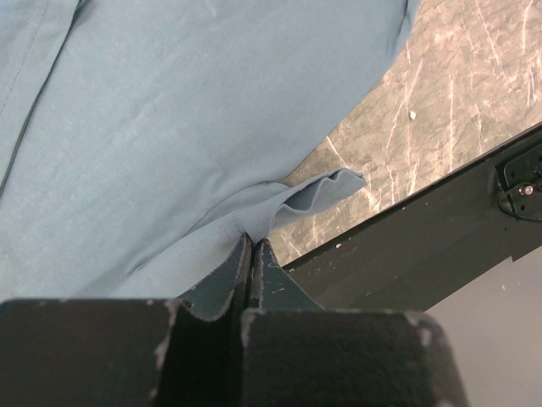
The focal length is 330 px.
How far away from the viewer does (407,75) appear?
1.056 ft

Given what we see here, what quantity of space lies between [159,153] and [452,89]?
0.966 ft

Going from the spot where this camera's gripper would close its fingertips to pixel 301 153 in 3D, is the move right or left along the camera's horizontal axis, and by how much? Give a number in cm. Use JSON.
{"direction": "right", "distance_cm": 3.5}

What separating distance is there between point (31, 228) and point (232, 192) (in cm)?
16.4

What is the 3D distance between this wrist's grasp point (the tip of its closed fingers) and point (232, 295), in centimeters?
6.7

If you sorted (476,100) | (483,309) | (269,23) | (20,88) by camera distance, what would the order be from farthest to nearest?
(483,309)
(476,100)
(269,23)
(20,88)

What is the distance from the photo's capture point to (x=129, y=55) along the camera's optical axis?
0.863 ft

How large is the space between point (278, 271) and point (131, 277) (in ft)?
0.718

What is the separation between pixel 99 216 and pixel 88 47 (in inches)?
5.25

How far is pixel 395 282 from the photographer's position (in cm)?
34.2

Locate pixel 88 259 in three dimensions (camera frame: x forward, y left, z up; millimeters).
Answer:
(274, 151, -44)

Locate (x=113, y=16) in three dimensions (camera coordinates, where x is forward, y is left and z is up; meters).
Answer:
(0.257, 0.122, 0.148)

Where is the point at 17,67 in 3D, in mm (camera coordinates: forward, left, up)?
(247, 190, 104)

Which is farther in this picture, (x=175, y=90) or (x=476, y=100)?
(x=476, y=100)

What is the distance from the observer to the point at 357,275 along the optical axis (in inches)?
13.08

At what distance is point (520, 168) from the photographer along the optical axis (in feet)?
1.160

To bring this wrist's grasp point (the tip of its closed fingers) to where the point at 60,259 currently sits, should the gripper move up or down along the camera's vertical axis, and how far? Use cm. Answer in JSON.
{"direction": "down", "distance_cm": 2.6}

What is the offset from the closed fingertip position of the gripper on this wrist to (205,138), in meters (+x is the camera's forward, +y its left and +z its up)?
(0.135, 0.049, 0.075)

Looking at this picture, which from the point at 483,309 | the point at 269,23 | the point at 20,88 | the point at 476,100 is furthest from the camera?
the point at 483,309

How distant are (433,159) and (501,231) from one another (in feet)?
0.398

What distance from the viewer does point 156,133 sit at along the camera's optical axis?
0.275 metres

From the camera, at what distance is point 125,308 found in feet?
0.111

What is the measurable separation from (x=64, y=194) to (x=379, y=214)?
0.939 feet

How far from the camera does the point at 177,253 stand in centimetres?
25.1

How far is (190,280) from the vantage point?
0.823ft

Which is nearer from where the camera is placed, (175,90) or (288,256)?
(175,90)

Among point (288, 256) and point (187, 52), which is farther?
point (288, 256)
